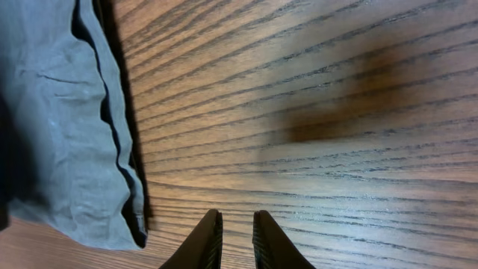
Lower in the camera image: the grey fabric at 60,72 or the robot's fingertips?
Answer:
the robot's fingertips
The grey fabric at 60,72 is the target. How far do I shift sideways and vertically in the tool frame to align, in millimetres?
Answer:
left by 118 mm, then up by 42 mm
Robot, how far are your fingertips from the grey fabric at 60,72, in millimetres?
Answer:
154 mm
